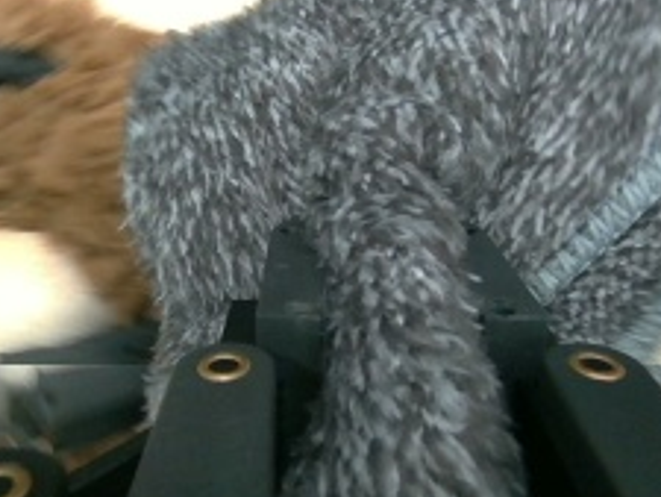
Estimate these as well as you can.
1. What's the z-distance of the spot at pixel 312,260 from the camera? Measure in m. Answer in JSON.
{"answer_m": 0.090}
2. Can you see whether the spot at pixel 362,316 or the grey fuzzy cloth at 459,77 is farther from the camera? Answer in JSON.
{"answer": "grey fuzzy cloth at 459,77"}
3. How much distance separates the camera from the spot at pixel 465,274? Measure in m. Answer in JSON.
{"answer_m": 0.083}
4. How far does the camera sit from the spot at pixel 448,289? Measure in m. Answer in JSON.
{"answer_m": 0.078}
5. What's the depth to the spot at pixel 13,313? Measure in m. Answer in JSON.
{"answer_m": 0.134}
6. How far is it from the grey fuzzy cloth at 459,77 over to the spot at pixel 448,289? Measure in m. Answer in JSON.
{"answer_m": 0.040}
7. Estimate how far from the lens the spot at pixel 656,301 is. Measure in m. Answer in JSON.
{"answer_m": 0.102}
